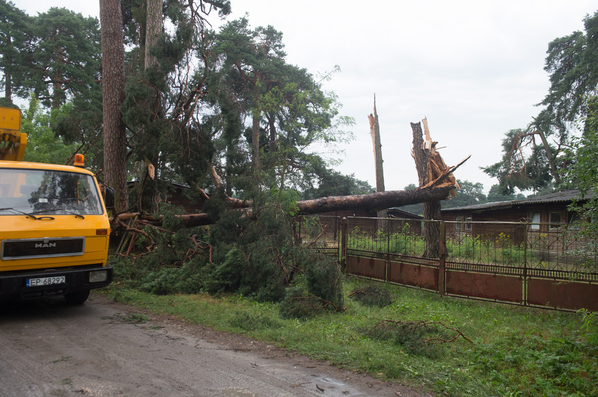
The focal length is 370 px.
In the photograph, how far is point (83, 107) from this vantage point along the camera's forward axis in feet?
66.6

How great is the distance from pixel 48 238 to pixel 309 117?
11.7 meters

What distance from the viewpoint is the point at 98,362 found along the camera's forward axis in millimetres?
4199

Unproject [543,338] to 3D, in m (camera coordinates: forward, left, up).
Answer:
(5.48, -3.66, -2.10)

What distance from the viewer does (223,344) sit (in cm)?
513

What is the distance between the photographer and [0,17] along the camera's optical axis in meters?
25.9

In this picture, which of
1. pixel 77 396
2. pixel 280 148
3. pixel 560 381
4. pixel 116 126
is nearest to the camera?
pixel 77 396

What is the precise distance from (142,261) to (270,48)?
2086cm

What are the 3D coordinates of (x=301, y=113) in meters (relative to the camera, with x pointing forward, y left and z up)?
(15.78, -0.09, 3.67)

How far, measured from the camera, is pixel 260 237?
897cm

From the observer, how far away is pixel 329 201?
13703 millimetres

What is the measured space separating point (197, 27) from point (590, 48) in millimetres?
26140

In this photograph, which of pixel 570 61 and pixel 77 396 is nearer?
pixel 77 396

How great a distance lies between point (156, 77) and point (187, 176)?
8.92ft

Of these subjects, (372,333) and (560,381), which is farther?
(372,333)

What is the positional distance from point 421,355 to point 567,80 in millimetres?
28666

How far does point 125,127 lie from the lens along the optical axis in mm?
11805

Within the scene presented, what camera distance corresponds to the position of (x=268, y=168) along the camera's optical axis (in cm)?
2102

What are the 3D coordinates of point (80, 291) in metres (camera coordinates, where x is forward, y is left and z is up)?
(6.38, 3.81, -1.62)

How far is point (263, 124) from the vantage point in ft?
86.6

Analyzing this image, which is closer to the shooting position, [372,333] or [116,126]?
[372,333]

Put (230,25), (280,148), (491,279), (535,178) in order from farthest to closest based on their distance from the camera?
1. (535,178)
2. (230,25)
3. (280,148)
4. (491,279)

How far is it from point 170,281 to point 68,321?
268cm
